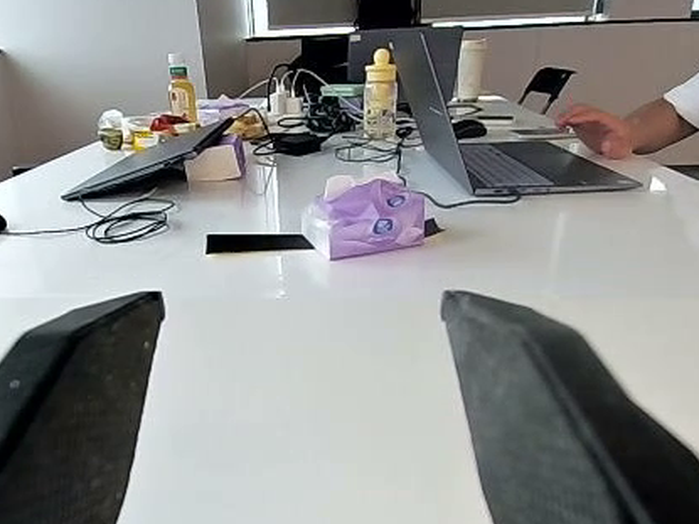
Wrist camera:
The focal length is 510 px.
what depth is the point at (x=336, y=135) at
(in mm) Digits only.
1193
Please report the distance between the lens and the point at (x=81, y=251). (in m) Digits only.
0.59
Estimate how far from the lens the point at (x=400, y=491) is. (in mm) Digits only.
272
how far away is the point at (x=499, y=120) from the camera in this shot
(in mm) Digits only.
1283
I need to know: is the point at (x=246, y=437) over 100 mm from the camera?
yep
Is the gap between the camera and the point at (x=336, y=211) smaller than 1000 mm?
yep
